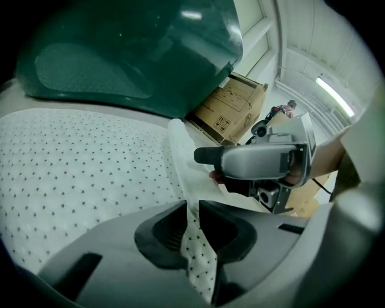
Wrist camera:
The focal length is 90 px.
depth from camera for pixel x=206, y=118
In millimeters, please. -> 737 mm
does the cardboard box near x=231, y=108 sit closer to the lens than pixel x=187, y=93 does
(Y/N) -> N
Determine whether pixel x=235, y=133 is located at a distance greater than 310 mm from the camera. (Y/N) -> Y
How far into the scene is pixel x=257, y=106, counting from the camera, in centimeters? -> 61.3 cm
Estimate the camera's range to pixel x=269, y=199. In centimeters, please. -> 10.2 cm
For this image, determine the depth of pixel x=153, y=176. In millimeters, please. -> 154 mm
